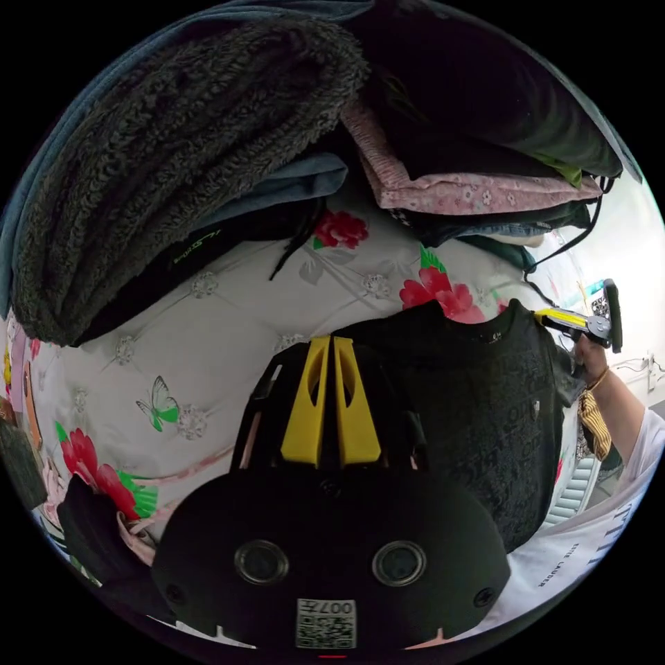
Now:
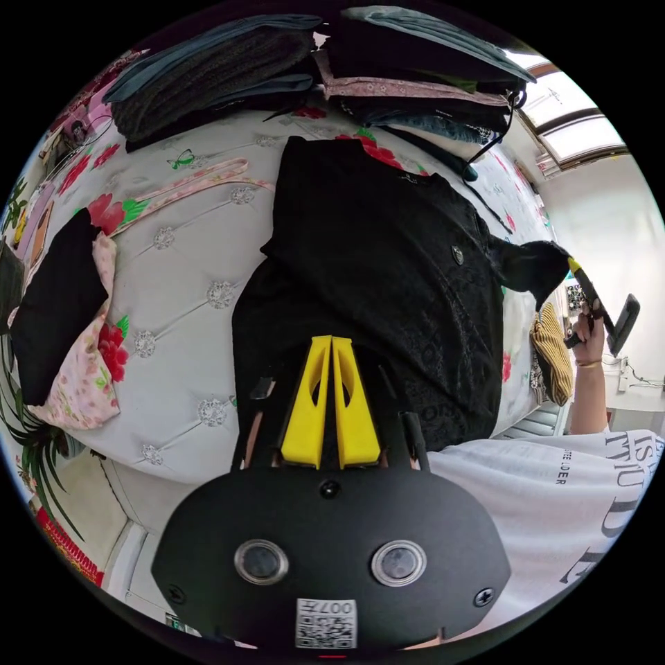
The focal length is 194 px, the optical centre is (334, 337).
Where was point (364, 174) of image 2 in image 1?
[459, 379]
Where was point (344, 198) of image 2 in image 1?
[442, 450]
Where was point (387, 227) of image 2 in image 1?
[484, 457]
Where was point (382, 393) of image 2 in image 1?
on the gripper
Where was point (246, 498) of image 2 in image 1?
on the gripper
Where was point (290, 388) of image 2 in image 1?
on the gripper
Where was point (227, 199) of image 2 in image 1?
hidden
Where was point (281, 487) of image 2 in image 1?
on the gripper
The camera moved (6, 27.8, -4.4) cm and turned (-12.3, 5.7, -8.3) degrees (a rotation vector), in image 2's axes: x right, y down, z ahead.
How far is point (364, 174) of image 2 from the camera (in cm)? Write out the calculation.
Match in image 1: (459, 379)
Lens distortion: too large to triangulate
Depth by eye ≈ 24.1 cm
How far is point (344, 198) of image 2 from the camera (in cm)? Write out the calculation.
Match in image 1: (442, 450)
Lens distortion: too large to triangulate
Depth by eye ≈ 22.8 cm
